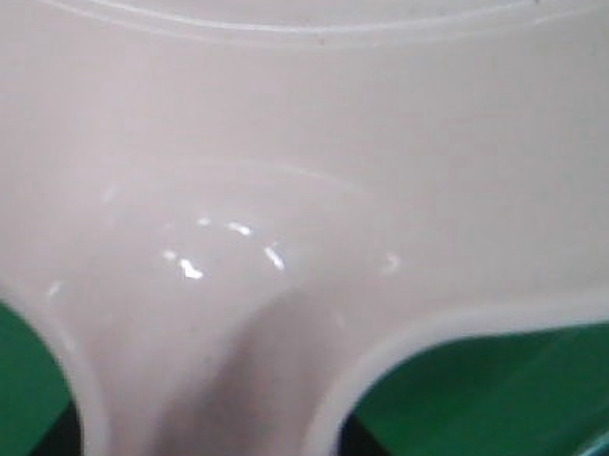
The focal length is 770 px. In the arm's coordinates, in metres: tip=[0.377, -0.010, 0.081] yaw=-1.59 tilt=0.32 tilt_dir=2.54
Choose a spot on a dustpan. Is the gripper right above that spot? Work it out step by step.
Dustpan: at (225, 140)
Going straight down, the gripper lands at: (207, 437)
Offset right in the image ~ -0.003 m
Offset up in the image ~ 0.037 m
Image right, in the arm's axes = (cos(yaw), sin(yaw)) = (cos(-1.59), sin(-1.59)) = (-0.019, -1.000)
Image up, in the arm's axes = (-sin(yaw), cos(yaw)) = (1.000, -0.019)
Move = offset right * image right + offset up * image up = -0.003 * (-0.019, -1.000) + 0.037 * (1.000, -0.019) = (0.037, 0.002) m
Target = tip + move = (0.377, -0.010) + (0.037, 0.002) = (0.414, -0.008) m
Length of the move = sqrt(0.037**2 + 0.002**2) = 0.037 m
Lined up (within 0.02 m)? 0.037 >= 0.02, so no
